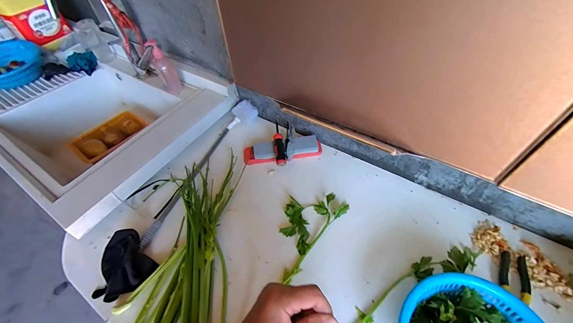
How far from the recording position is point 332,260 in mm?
607

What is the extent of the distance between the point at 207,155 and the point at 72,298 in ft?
4.044

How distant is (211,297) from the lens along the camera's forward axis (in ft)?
1.845

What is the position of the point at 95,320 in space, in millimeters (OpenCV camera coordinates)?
(-972, 808, 1300)

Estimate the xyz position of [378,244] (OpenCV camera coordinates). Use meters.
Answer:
(0.225, 0.203, 0.626)

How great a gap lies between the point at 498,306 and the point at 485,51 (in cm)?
59.3

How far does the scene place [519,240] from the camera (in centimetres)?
61.7

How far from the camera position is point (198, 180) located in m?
0.769

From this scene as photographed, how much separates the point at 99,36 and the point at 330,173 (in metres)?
1.092

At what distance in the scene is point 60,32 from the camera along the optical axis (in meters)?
1.161

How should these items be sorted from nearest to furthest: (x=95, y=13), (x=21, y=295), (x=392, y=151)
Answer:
(x=392, y=151), (x=95, y=13), (x=21, y=295)

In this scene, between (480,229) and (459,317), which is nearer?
(459,317)

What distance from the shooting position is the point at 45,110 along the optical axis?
105.0 centimetres

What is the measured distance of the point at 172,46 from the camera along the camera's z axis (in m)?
0.975

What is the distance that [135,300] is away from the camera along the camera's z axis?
0.568 m

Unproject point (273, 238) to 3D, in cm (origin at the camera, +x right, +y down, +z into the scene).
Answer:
(-3.3, 19.4, 64.8)

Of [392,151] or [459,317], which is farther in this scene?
[459,317]

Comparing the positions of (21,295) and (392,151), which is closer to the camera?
(392,151)

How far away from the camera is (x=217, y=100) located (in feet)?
2.887

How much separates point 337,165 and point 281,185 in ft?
0.596

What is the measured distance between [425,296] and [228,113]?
777mm

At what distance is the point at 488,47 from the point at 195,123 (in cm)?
83.4

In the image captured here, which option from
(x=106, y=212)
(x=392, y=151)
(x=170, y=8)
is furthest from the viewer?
(x=170, y=8)
